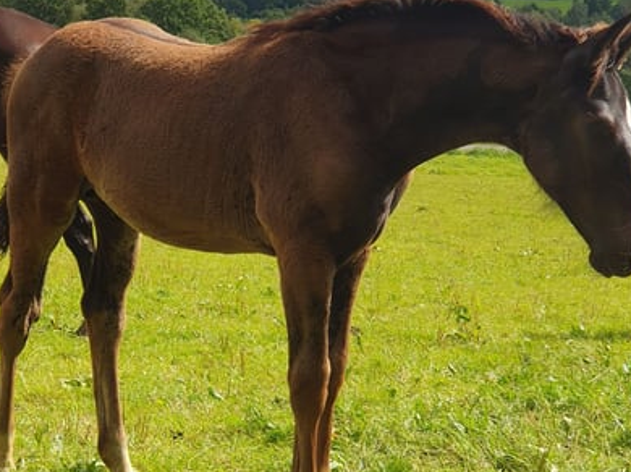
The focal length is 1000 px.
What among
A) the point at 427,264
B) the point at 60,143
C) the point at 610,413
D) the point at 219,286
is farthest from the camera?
the point at 427,264

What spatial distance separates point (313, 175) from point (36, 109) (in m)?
1.77

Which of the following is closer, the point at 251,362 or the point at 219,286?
the point at 251,362

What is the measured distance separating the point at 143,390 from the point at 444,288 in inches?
182

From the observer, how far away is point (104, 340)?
17.1ft

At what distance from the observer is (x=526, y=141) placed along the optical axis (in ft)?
13.1

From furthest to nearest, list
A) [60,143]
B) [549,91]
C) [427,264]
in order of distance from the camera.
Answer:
[427,264], [60,143], [549,91]

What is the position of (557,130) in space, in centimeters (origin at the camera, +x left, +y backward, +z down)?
(-94, -388, -41)

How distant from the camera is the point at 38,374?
6.81 meters

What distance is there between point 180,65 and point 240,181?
75 centimetres

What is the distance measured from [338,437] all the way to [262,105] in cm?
222

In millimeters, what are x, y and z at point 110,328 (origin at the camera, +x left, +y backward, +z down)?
(1077, -5226, 490)

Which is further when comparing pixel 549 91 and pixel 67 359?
pixel 67 359

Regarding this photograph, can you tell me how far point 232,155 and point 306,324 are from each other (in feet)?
2.76

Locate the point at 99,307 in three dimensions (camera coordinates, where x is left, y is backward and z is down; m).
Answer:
(1.14, -5.23, 0.38)

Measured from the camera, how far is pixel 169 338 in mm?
8022

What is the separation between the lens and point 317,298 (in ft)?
13.9

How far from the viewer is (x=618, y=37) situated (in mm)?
3698

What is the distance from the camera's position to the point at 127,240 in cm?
544

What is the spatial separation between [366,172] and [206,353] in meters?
3.79

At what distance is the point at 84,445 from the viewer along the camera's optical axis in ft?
18.4

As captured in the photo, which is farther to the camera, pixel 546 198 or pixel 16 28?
pixel 16 28

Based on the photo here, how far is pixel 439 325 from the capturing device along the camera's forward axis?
859 centimetres
